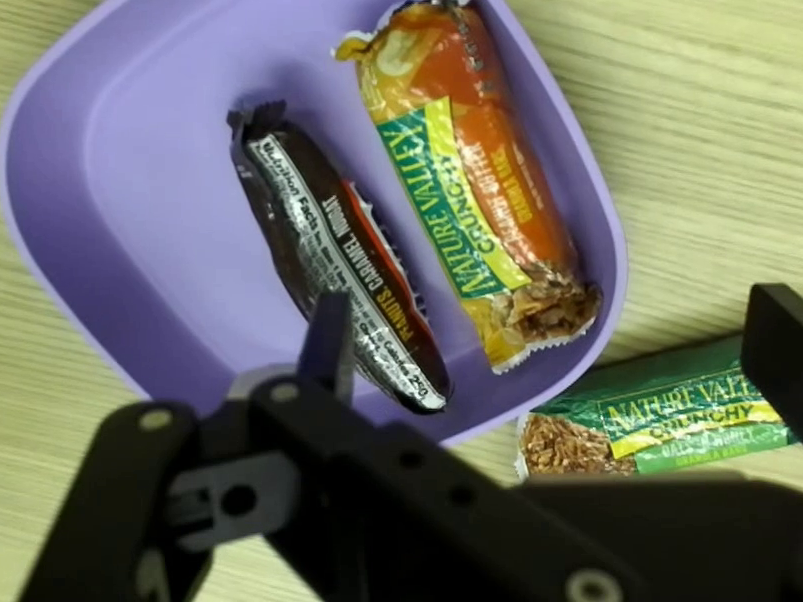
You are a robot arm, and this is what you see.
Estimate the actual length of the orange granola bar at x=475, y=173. 120mm
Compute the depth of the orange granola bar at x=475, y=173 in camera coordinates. 216mm
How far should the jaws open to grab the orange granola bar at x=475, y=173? 40mm
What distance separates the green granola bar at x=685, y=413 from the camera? 258mm
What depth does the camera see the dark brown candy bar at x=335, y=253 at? 239mm
